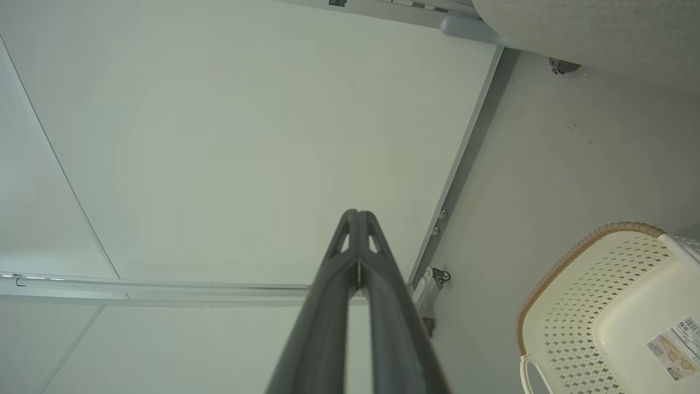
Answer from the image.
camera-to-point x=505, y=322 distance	691 mm.
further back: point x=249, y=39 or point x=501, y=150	Point x=501, y=150.
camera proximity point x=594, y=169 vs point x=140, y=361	Point x=594, y=169.
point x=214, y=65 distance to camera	640 mm.
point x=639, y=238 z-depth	319 mm.
